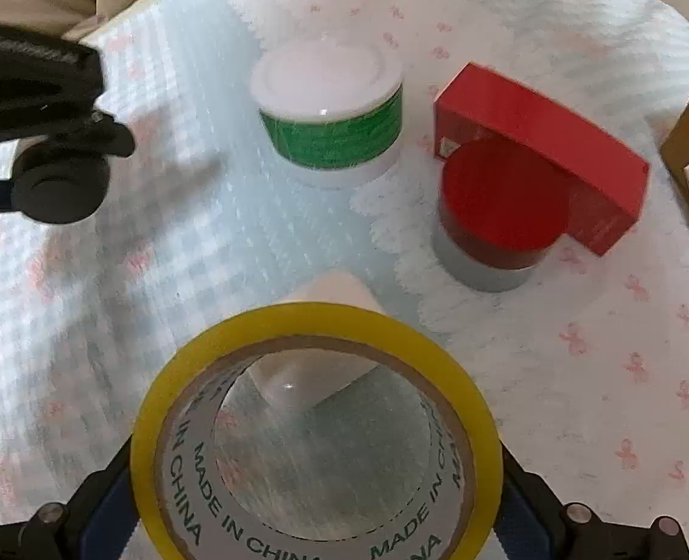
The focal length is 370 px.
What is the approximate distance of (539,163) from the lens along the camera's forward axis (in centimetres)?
13.2

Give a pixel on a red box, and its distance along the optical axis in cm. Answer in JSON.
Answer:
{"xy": [545, 148], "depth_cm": 13.0}

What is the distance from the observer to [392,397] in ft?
0.463

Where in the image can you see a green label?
(336,144)

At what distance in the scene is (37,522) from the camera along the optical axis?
4.6cm

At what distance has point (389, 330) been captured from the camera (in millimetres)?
78

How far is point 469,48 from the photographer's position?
20.7 cm

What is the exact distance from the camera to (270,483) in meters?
0.132

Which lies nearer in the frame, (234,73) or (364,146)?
(364,146)

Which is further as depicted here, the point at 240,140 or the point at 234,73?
the point at 234,73

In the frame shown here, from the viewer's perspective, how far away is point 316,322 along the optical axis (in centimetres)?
7.8

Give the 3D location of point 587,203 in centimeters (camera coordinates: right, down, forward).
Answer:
(10.5, -3.6, 13.4)

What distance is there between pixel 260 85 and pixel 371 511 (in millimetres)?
182

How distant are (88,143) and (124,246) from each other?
2.58 inches

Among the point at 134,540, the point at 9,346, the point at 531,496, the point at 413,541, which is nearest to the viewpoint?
the point at 531,496

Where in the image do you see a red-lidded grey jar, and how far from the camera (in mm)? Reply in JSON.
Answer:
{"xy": [500, 218], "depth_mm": 124}

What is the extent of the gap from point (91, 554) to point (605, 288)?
0.688 feet

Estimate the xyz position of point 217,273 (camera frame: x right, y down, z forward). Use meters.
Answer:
(-0.059, -0.004, 0.169)

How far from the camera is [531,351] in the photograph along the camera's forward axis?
0.458ft

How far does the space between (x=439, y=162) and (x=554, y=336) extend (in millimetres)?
98
